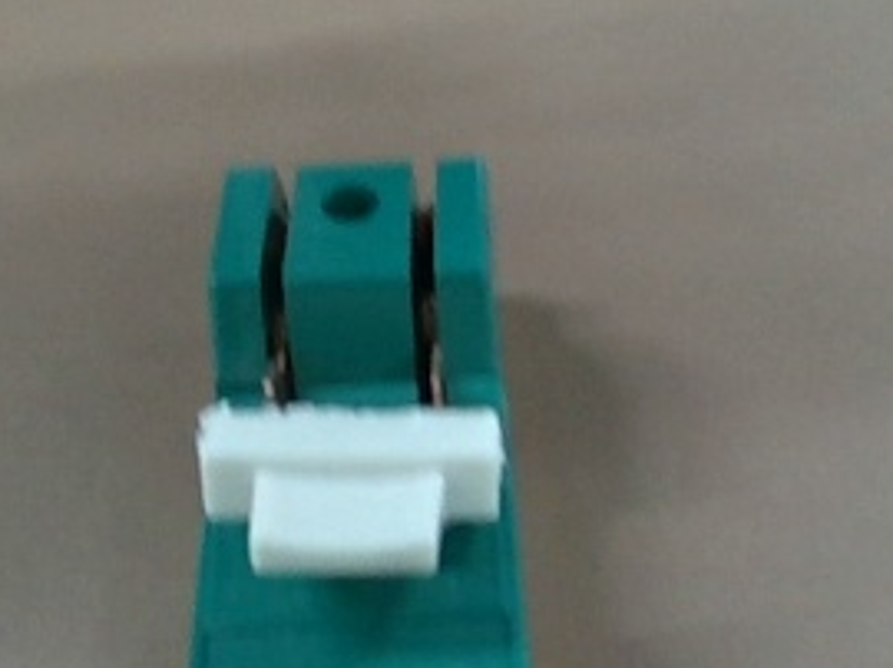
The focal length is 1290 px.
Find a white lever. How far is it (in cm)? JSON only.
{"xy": [345, 481], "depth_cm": 15.8}
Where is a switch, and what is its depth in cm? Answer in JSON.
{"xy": [358, 613], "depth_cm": 16.5}
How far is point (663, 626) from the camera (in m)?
0.196
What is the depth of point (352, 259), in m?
0.184
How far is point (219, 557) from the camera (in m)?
0.172
